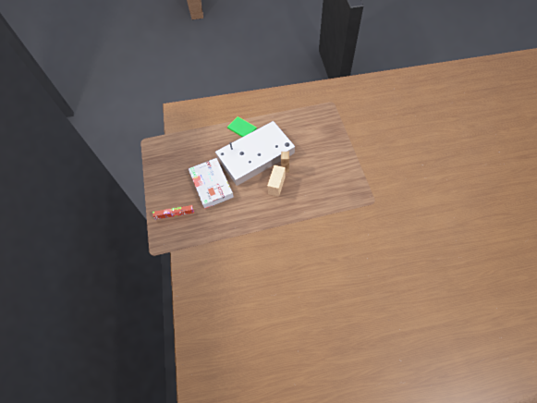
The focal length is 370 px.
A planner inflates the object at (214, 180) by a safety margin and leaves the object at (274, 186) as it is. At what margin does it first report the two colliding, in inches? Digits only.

3.4

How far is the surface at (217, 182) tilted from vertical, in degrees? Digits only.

90

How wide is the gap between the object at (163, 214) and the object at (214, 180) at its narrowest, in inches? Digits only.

1.0

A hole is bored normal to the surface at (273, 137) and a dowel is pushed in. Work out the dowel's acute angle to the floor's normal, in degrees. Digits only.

0

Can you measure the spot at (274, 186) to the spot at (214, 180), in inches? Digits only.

6.0

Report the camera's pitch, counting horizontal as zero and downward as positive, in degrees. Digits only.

62

